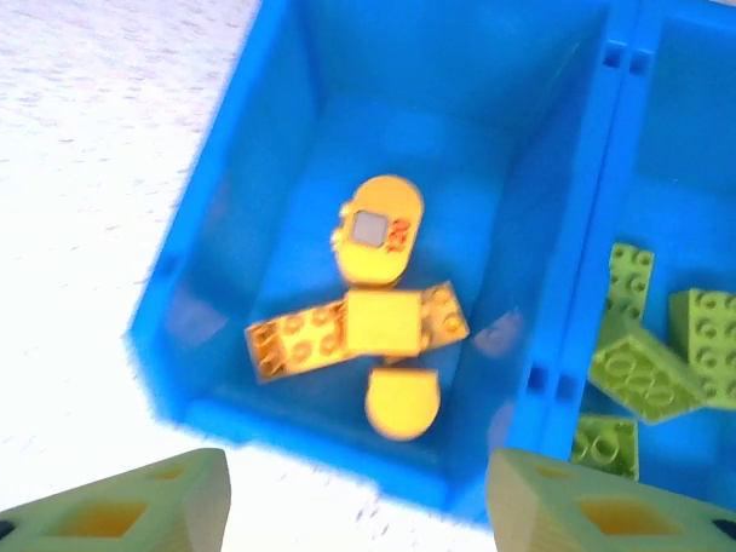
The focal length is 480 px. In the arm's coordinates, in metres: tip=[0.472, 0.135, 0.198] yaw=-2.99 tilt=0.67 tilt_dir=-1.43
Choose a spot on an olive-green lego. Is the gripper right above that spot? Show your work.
Olive-green lego: pixel (605, 444)
Going straight down, the gripper lands at: (354, 424)
Error right in the image ≈ 0.134 m
Error up in the image ≈ -0.012 m
Image right, in the arm's axes = (cos(yaw), sin(yaw)) = (cos(-2.99), sin(-2.99)) = (-0.989, -0.151)
Image up, in the arm's axes = (-sin(yaw), cos(yaw)) = (0.151, -0.989)
Move = error right * image right + error up * image up = 0.134 * (-0.989, -0.151) + (-0.012) * (0.151, -0.989) = (-0.134, -0.008) m
Goal = tip + move = (0.472, 0.135) + (-0.134, -0.008) = (0.338, 0.127) m
Distance to move = sqrt((-0.134)^2 + (-0.008)^2) = 0.134 m
Lined up (within 0.02 m)? 0.134 >= 0.02, so no
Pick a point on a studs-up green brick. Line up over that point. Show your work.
Studs-up green brick: pixel (634, 368)
Going straight down, the gripper lands at: (354, 424)
Error right in the image ≈ 0.146 m
Error up in the image ≈ 0.026 m
Image right, in the arm's axes = (cos(yaw), sin(yaw)) = (cos(-2.99), sin(-2.99)) = (-0.989, -0.151)
Image up, in the arm's axes = (-sin(yaw), cos(yaw)) = (0.151, -0.989)
Move = error right * image right + error up * image up = 0.146 * (-0.989, -0.151) + 0.026 * (0.151, -0.989) = (-0.140, -0.048) m
Goal = tip + move = (0.472, 0.135) + (-0.140, -0.048) = (0.332, 0.087) m
Distance to move = sqrt((-0.140)^2 + (-0.048)^2) = 0.148 m
Lined up to begin with (within 0.02 m)? 0.148 >= 0.02, so no
